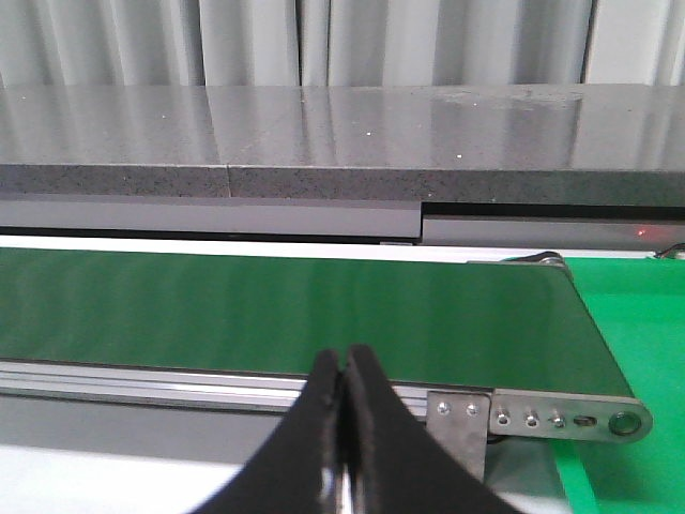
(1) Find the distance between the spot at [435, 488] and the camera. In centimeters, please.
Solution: 6.5
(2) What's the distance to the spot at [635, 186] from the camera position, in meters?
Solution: 0.552
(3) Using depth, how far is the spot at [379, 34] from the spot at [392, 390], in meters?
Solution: 1.186
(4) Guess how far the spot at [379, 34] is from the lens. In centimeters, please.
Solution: 117.0
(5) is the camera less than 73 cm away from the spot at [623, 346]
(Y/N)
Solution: Y
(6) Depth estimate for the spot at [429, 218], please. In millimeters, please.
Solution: 615
